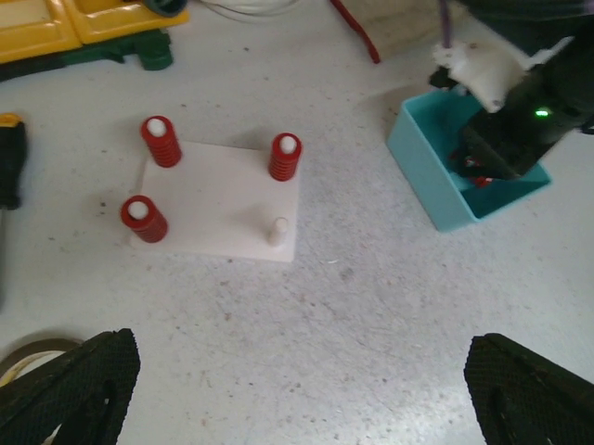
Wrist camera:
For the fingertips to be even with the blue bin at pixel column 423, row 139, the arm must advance 29.3 cm.
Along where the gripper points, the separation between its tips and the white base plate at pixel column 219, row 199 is 27.4 cm.
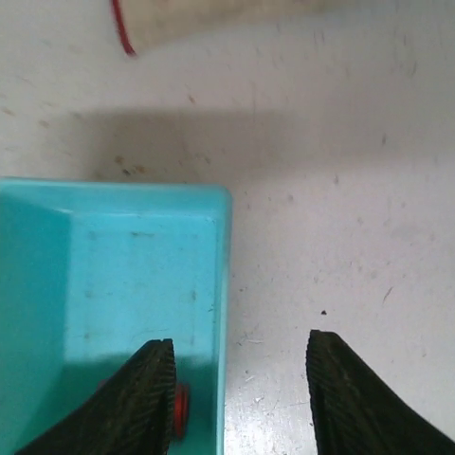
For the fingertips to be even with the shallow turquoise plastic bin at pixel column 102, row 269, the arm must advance 11.7 cm.
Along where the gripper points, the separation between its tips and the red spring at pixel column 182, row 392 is 7.1 cm.
